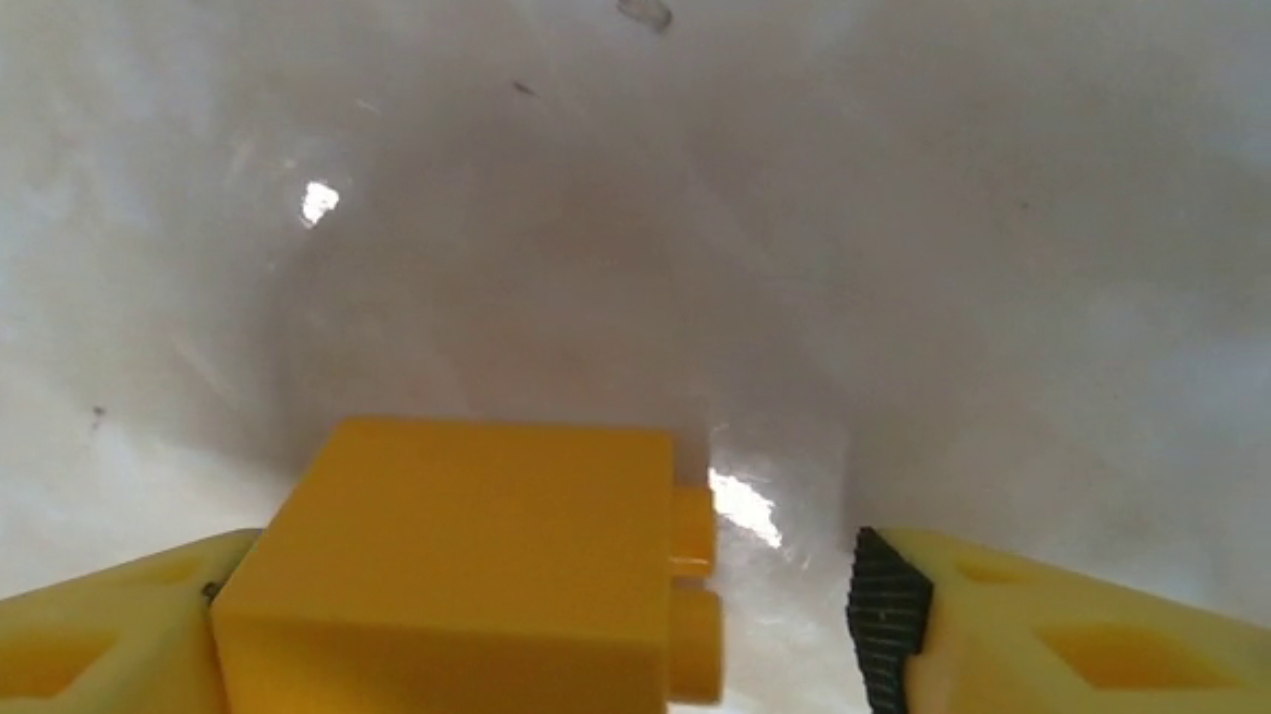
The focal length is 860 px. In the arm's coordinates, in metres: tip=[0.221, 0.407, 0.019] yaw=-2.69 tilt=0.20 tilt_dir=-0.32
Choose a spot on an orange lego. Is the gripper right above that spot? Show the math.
Orange lego: at (464, 597)
Going straight down, the gripper lands at: (578, 571)
Error right in the image ≈ -0.007 m
Error up in the image ≈ 0.012 m (measured parallel to the ground, though from here the point appears below the landing spot)
Image right, in the arm's axes = (cos(yaw), sin(yaw)) = (cos(-2.69), sin(-2.69)) = (-0.900, -0.436)
Image up, in the arm's axes = (-sin(yaw), cos(yaw)) = (0.436, -0.900)
Move = error right * image right + error up * image up = -0.007 * (-0.900, -0.436) + 0.012 * (0.436, -0.900) = (0.012, -0.008) m
Target = tip + move = (0.221, 0.407) + (0.012, -0.008) = (0.233, 0.399) m
Length of the move = sqrt(0.012^2 + (-0.008)^2) = 0.014 m
Lined up (within 0.02 m)? 0.014 < 0.02, so yes
